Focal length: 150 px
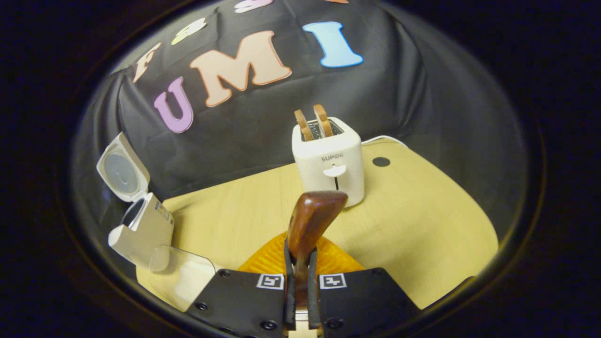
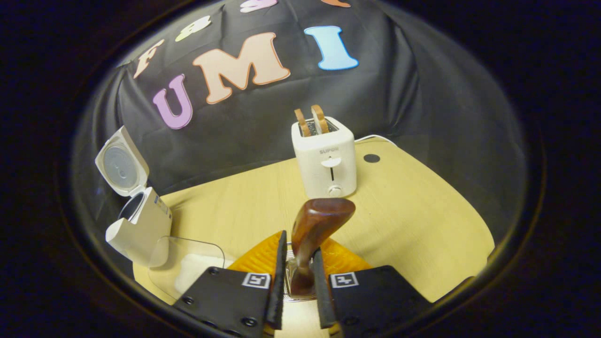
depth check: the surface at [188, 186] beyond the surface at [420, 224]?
yes
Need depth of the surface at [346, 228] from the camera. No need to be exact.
270 millimeters
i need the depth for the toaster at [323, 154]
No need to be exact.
273 millimeters
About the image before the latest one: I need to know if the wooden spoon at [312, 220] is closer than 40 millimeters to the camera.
no
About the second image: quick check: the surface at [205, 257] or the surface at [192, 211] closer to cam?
the surface at [205, 257]
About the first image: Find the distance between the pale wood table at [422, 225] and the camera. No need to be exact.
203 millimeters
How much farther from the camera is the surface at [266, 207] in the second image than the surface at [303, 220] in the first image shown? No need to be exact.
293 millimeters
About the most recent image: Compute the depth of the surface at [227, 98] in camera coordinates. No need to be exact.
506 millimeters
